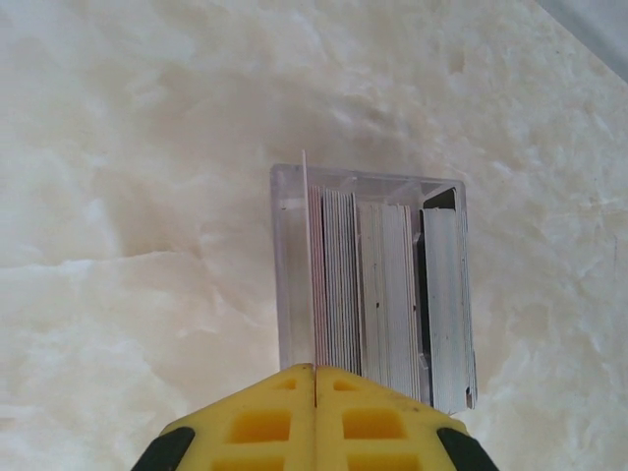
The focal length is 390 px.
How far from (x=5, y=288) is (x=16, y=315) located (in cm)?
1.1

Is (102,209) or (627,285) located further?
(627,285)

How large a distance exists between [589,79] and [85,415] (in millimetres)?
389

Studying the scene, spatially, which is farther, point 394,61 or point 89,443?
point 394,61

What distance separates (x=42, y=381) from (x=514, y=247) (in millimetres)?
265

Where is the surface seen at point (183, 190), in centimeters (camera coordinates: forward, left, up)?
(17.3, 5.8, 2.0)

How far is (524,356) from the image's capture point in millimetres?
253

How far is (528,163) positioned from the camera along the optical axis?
264 millimetres

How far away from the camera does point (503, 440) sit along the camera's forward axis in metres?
0.242

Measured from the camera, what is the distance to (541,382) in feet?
0.847

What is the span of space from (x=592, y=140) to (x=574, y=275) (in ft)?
0.351

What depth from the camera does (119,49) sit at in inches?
6.51

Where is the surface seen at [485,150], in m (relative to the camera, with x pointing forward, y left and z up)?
(0.248, -0.111, 0.055)

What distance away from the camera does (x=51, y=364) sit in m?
0.149

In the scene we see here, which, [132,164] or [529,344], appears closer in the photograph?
[132,164]

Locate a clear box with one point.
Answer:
(284, 284)

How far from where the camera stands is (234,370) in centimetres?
17.8

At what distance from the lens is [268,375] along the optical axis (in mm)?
184
